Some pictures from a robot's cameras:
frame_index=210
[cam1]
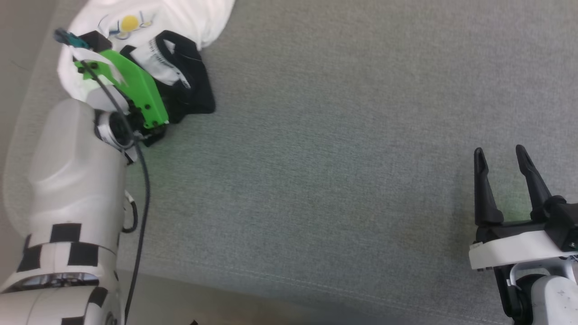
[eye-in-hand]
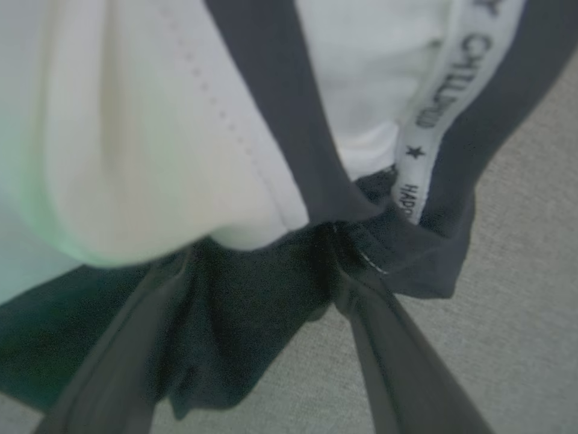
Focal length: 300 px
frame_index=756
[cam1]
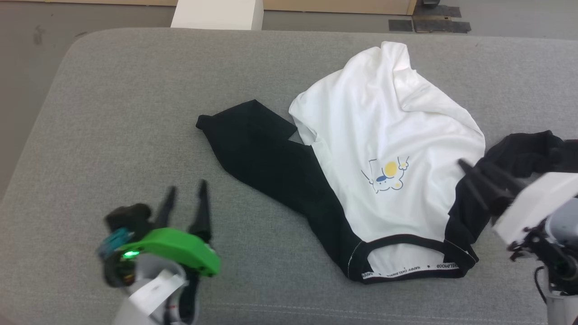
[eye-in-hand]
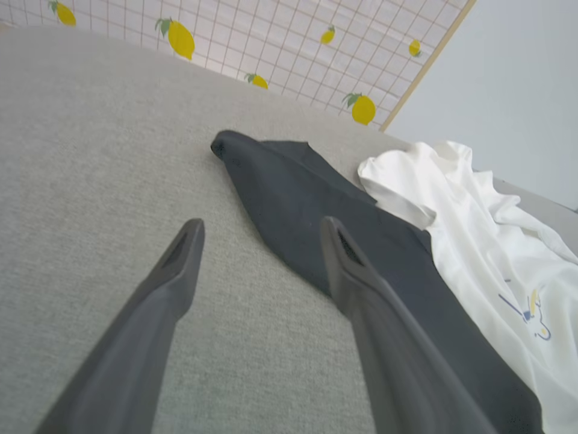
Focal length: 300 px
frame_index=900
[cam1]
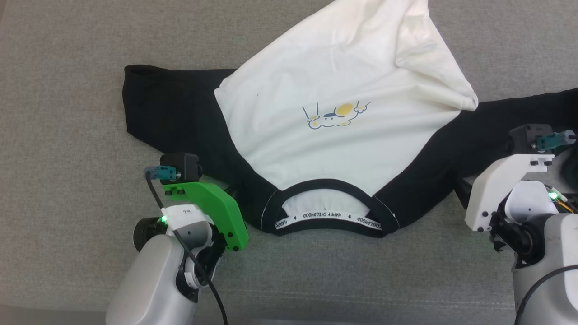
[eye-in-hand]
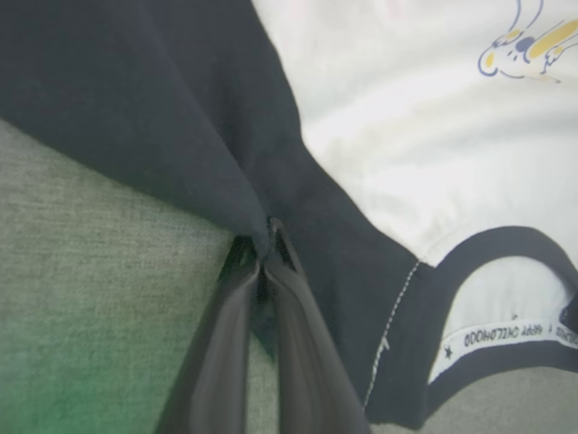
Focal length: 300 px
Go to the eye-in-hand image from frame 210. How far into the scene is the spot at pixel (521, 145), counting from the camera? About 4.5 inches.
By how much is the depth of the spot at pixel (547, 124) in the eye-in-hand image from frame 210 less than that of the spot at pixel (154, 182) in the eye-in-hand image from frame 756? 3.5 inches.
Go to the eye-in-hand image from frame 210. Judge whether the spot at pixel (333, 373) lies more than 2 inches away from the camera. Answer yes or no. Yes.
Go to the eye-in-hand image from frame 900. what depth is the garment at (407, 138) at About 5.0 inches.
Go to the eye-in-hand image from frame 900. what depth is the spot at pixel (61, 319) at About 2.7 inches.
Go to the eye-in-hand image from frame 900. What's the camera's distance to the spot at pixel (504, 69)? About 6.0 inches.
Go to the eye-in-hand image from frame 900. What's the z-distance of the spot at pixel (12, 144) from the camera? About 2.4 inches.
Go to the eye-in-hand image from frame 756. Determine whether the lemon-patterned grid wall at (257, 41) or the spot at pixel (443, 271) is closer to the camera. The spot at pixel (443, 271).
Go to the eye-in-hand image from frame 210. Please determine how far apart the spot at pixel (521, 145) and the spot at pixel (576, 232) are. About 1.8 inches.
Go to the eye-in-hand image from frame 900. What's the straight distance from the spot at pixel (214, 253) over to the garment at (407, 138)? About 3.7 inches.
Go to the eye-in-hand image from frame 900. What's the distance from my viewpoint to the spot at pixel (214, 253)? About 3.3 inches.
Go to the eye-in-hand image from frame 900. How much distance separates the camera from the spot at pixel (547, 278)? About 6.7 inches.
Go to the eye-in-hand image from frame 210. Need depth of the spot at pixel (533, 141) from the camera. About 4.5 inches.
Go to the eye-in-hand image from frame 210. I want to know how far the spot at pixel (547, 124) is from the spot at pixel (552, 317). About 3.0 inches.
